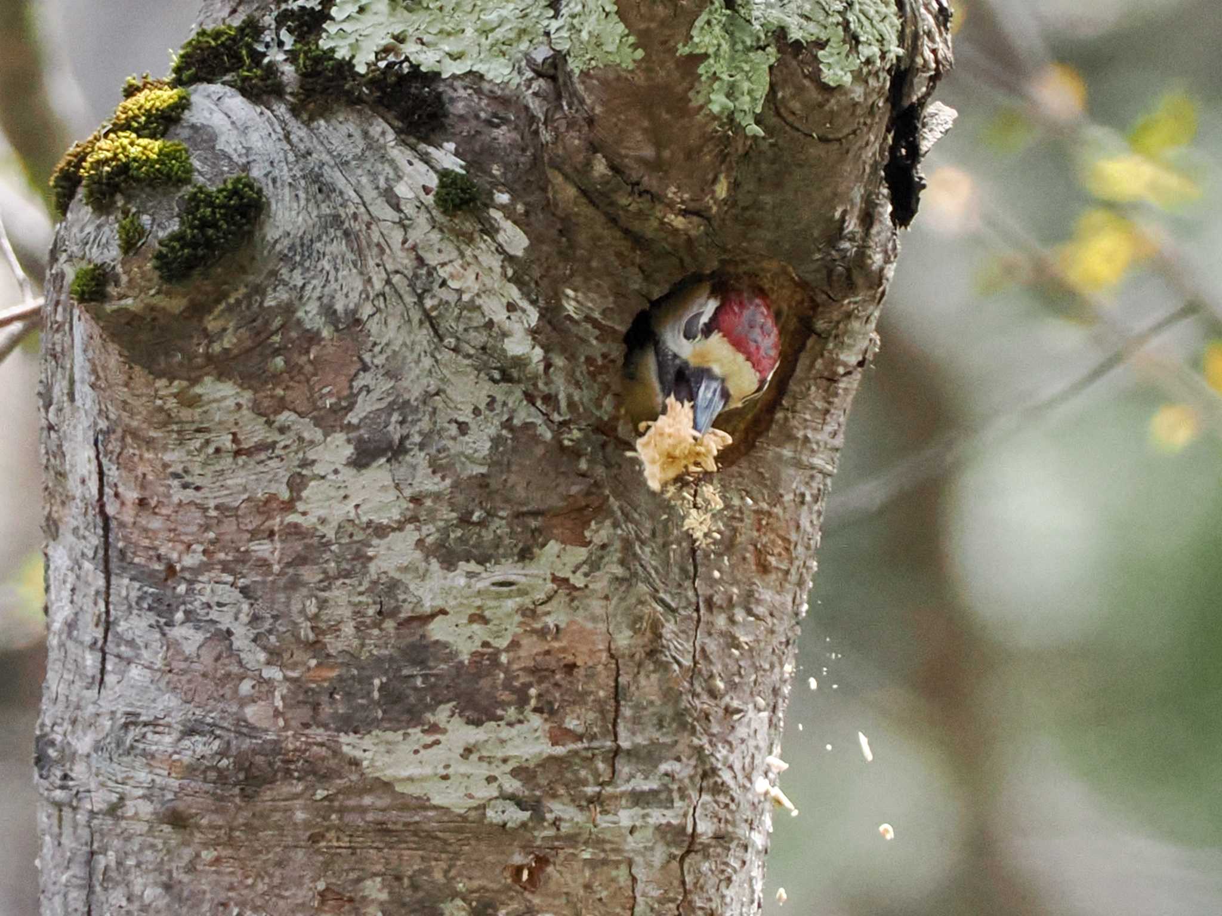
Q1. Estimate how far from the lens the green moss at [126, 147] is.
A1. The z-distance from the camera to the green moss at [126, 147] is 45.7 centimetres.

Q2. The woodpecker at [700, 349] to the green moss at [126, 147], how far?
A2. Taking depth into account, the woodpecker at [700, 349] and the green moss at [126, 147] are 17.0 centimetres apart.

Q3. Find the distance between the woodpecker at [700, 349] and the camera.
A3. The woodpecker at [700, 349] lies at roughly 53.5 centimetres from the camera.

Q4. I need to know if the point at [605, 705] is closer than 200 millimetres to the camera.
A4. nope

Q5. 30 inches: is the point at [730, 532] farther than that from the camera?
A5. nope

